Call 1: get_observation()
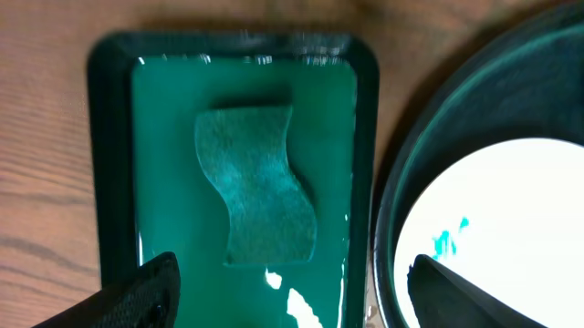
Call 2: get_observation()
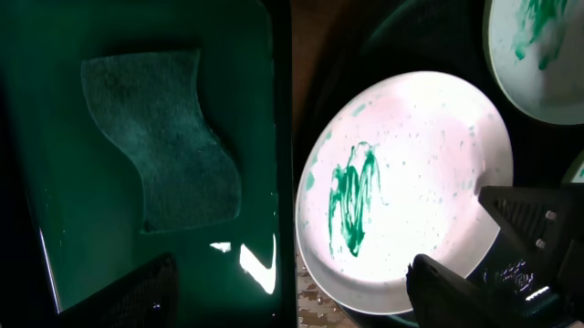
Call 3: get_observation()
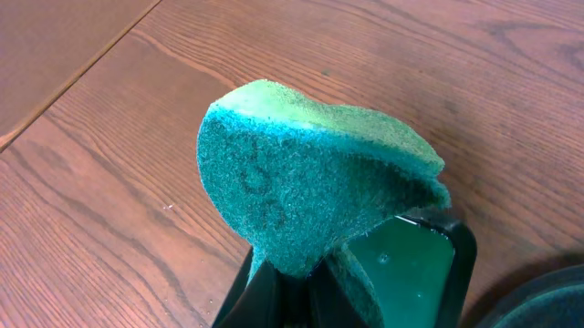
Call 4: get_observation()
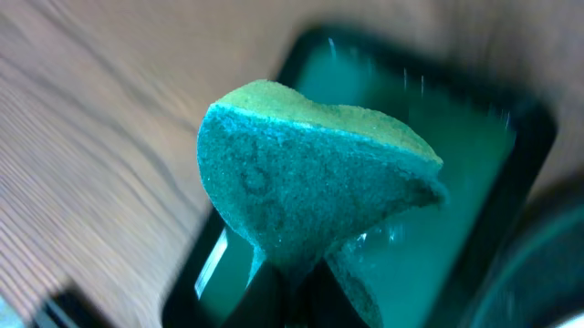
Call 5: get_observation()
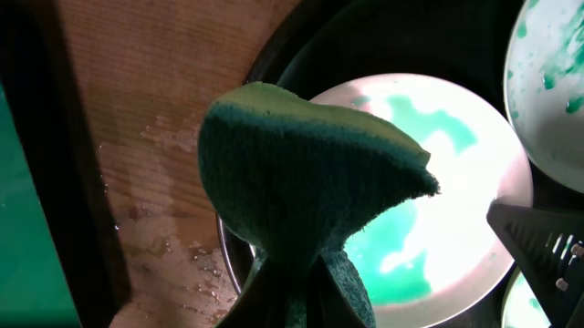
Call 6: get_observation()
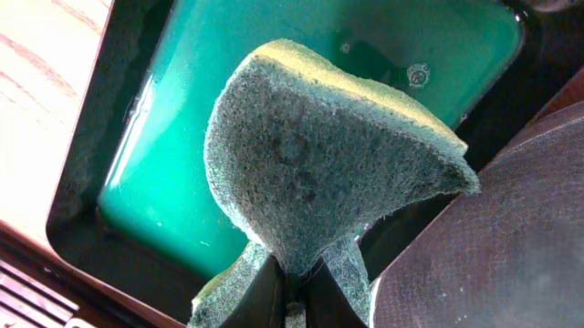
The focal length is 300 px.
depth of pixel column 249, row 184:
3.3 in
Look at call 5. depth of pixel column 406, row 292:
8.9 in
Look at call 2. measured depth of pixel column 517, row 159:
10.2 in
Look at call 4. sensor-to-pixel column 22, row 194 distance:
12.2 in
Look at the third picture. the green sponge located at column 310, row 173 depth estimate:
3.0 in
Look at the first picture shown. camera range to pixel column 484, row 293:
2.7 in
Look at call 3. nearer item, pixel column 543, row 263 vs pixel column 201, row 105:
pixel column 543, row 263
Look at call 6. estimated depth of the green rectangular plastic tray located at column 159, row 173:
8.3 in
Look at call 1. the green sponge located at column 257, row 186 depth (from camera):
8.4 in
